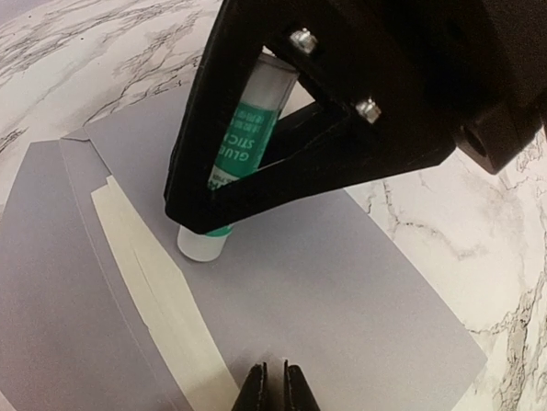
Operator: what depth is pixel (153, 268) at
Use inches.
Robot: 4.5 in
Operator: How far away does pixel (52, 390) sit from the point where this was shot? Use inches.
Robot: 3.2 in
Operator: What's the distance from my viewpoint to pixel (485, 62)? Use inches.
Robot: 1.7 in
